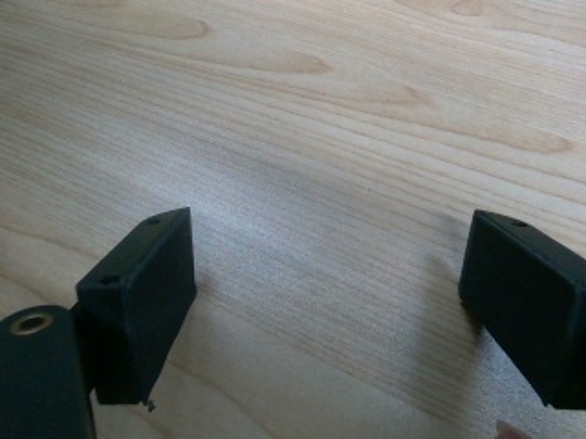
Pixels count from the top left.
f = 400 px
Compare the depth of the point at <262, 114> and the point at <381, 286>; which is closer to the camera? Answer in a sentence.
In the depth comparison of the point at <262, 114> and the point at <381, 286>, the closer one is the point at <381, 286>.

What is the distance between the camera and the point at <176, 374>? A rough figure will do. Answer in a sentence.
The distance between the lens and the point at <176, 374> is 9 centimeters.

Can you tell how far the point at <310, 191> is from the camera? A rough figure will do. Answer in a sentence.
The point at <310, 191> is at a depth of 12 centimeters.

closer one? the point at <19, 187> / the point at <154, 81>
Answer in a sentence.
Of the point at <19, 187> and the point at <154, 81>, the camera is closer to the point at <19, 187>.

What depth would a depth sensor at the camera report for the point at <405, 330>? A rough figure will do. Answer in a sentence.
The distance between the lens and the point at <405, 330> is 10 centimeters.

